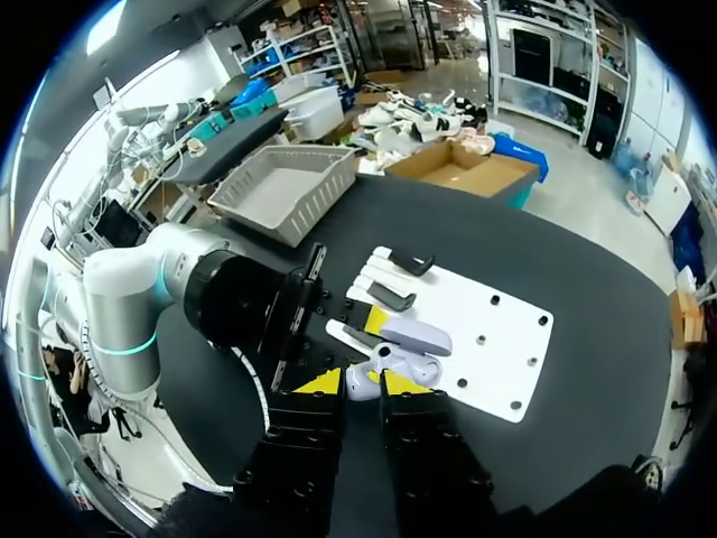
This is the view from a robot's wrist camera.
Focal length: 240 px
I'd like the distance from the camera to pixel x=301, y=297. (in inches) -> I'd estimate 7 inches.
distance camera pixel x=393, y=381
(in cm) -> That's 10 centimeters.
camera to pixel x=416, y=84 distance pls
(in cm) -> Close to 269 centimeters.
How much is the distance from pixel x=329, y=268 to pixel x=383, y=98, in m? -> It comes to 2.53 meters.
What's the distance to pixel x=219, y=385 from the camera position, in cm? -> It's roughly 33 centimeters from the lens.
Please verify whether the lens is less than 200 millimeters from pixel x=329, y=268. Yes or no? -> No
